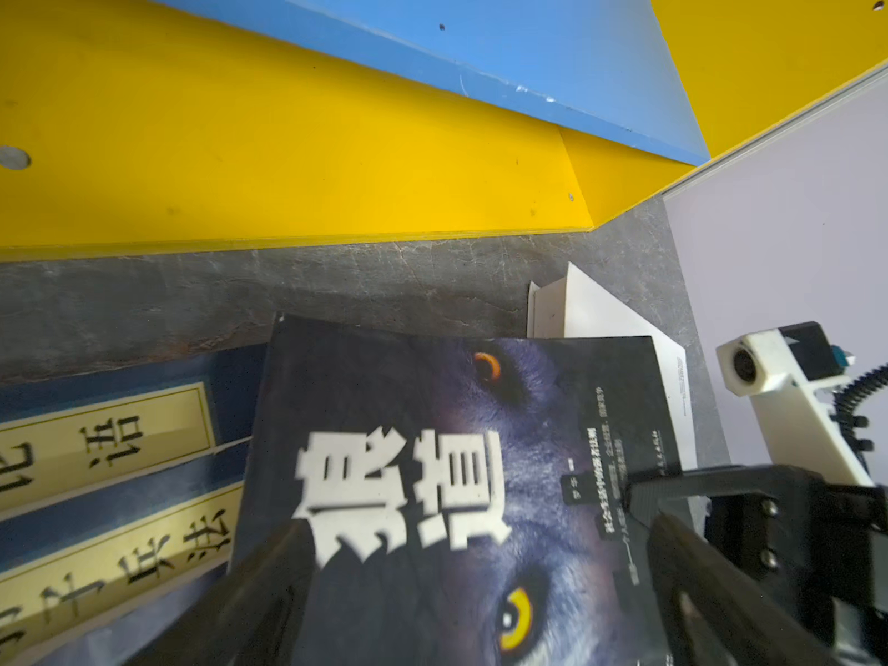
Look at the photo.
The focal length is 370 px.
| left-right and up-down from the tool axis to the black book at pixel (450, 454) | 9mm left, 41mm down |
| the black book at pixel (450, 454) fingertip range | 83mm |
